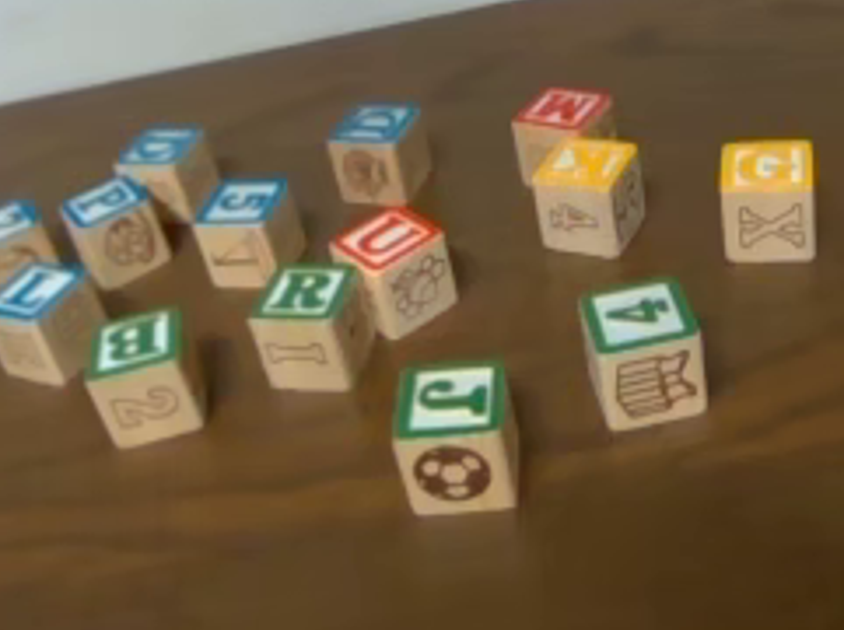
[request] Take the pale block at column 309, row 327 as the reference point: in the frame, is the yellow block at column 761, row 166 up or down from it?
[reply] up
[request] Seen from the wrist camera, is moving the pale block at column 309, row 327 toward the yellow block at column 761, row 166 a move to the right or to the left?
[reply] right
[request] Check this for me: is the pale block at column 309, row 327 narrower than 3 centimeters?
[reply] no
